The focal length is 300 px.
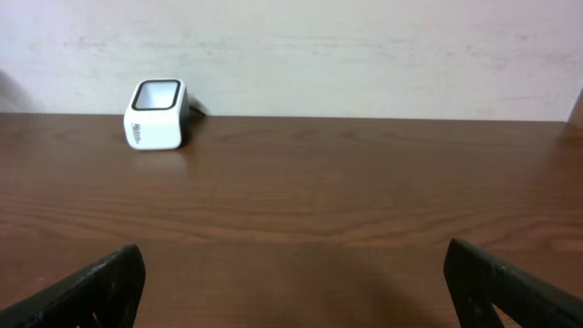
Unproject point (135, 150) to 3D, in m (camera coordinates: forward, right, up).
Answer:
(0.481, -0.251, 0.020)

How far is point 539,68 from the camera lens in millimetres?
532

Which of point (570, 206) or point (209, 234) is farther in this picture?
point (570, 206)

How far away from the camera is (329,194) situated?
385mm

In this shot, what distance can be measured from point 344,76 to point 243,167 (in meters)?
0.263

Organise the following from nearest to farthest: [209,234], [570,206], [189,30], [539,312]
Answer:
1. [539,312]
2. [209,234]
3. [570,206]
4. [189,30]

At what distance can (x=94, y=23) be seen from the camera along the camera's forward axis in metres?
0.512

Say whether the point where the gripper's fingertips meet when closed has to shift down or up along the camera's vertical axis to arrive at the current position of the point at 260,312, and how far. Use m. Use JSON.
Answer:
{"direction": "down", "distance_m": 0.091}

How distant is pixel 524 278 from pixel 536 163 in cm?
50.7

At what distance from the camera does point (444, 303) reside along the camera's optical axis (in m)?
0.254

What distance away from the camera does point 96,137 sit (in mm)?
522

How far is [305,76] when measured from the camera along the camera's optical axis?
55.1cm

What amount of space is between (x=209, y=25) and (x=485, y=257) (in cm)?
53.7

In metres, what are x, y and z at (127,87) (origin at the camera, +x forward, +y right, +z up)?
(0.571, -0.315, 0.147)

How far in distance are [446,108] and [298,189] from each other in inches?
14.81

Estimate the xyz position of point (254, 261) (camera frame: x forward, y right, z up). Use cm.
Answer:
(29.4, -3.4, -9.8)

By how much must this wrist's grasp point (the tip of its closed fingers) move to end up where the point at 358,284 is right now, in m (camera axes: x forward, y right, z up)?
(0.176, 0.064, -0.077)

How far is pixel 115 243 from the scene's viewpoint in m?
0.312

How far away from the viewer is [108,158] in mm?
461

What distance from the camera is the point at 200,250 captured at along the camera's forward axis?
306 millimetres

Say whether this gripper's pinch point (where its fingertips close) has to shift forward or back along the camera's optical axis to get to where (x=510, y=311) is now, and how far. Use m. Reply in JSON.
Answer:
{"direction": "back", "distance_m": 0.026}

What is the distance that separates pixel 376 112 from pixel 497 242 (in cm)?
33.3

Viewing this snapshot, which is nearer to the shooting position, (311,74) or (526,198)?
(526,198)

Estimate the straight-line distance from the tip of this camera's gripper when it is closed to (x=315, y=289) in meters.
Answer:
0.191

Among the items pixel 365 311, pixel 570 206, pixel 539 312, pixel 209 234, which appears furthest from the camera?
pixel 570 206

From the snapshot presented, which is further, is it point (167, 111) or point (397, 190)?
point (167, 111)

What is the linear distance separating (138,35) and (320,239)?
0.476 meters
